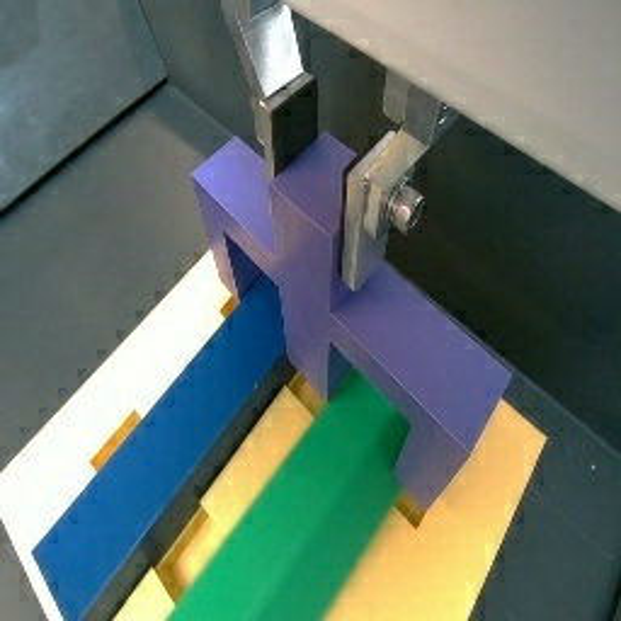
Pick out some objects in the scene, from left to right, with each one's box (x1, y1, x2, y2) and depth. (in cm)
- blue block: [34, 277, 289, 619]; 18.5 cm
- green block: [170, 374, 408, 621]; 16.8 cm
- yellow wooden board: [201, 388, 313, 534]; 22.5 cm
- yellow wooden board: [327, 403, 546, 621]; 19.1 cm

